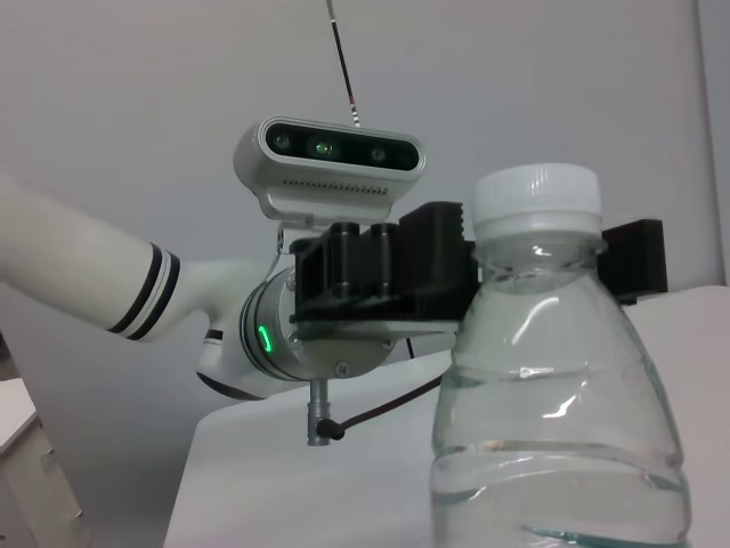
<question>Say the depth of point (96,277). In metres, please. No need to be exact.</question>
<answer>0.39 m</answer>
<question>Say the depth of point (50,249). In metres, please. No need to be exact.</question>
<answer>0.37 m</answer>
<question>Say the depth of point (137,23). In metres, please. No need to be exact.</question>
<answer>0.64 m</answer>
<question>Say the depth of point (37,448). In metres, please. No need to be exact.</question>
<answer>1.44 m</answer>
